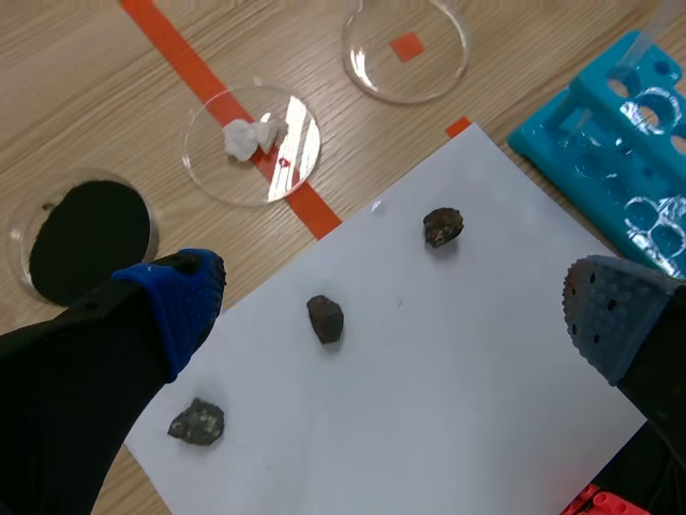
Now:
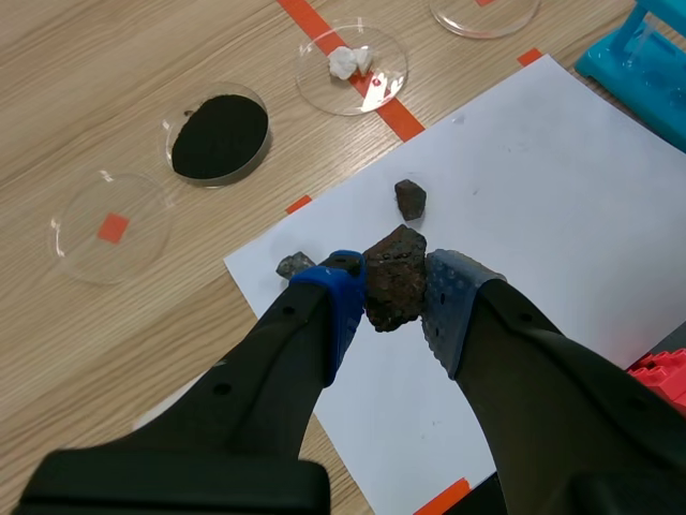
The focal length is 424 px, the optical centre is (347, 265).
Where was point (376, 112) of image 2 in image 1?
[285, 201]
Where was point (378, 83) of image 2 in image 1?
[286, 163]
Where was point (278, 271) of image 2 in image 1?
[170, 433]
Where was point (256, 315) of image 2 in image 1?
[151, 476]
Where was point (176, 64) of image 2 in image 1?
[28, 136]
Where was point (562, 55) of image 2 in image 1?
[493, 126]
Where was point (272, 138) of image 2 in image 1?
[159, 240]
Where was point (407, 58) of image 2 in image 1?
[320, 129]
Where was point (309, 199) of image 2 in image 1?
hidden
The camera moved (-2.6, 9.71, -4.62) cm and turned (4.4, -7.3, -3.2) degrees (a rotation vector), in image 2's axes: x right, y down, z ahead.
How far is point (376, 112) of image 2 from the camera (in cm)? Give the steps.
In image 1: (285, 201)
Lens distortion: small
Without the rotation = (285, 201) rotated by (-4.4, 7.3, 3.2) degrees = (342, 233)
Disparity in y = 233 − 112 = 121 px
Pixels from centre = 233 − 265 = -32 px
Depth = (focal length × move down − pixels from centre × move ahead) ÷ disparity = (424 × 9.71 − (-32) × (-4.62)) ÷ 121 = (4117.04 − 147.84) ÷ 121 = 3969.2 ÷ 121 = 32.8 cm
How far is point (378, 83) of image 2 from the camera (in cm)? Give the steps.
In image 1: (286, 163)
Lens distortion: small
Without the rotation = (286, 163) rotated by (-4.4, 7.3, 3.2) degrees = (346, 196)
Disparity in y = 196 − 83 = 113 px
Pixels from centre = 196 − 265 = -69 px
Depth = (focal length × move down − pixels from centre × move ahead) ÷ disparity = (424 × 9.71 − (-69) × (-4.62)) ÷ 113 = (4117.04 − 318.78) ÷ 113 = 3798.26 ÷ 113 = 33.6 cm
